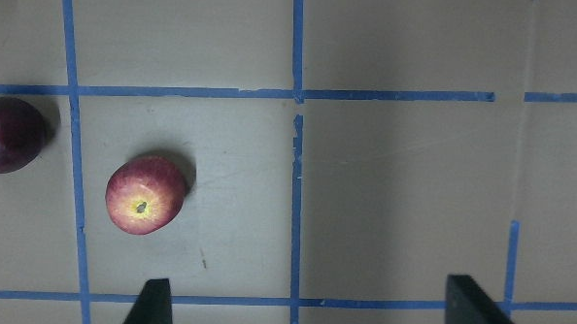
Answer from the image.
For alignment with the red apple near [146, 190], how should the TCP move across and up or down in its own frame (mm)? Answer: left by 135 millimeters / down by 37 millimeters
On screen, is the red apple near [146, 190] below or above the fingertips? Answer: above
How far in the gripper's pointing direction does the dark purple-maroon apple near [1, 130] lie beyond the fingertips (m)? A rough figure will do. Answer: about 0.26 meters
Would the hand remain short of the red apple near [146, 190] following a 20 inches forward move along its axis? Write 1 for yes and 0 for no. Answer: 0
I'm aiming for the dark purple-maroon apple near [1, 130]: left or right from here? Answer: left
